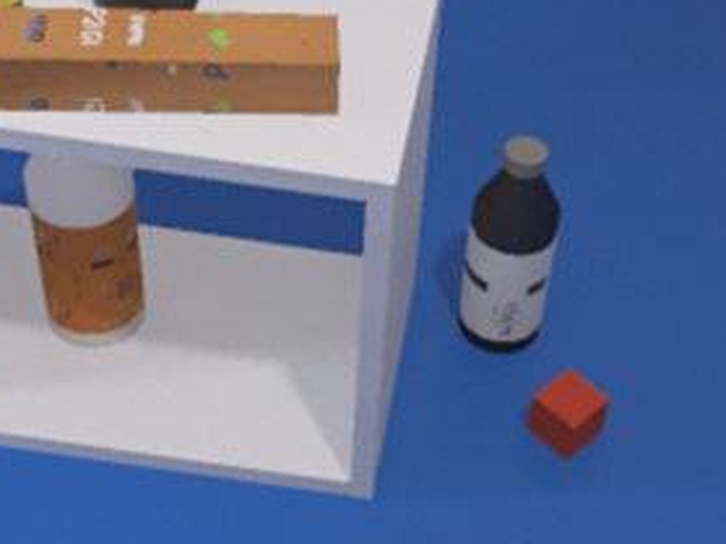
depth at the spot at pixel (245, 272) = 111.2 cm
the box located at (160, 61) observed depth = 78.2 cm
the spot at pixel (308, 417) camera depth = 101.5 cm
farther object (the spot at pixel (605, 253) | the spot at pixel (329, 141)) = the spot at pixel (605, 253)
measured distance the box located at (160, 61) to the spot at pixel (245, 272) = 35.0 cm
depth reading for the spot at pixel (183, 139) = 79.5 cm
